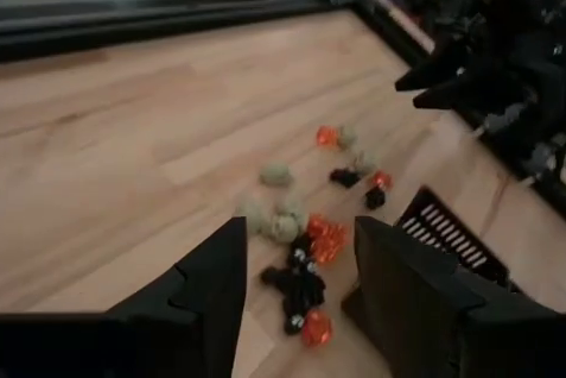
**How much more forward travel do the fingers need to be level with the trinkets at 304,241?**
188 mm

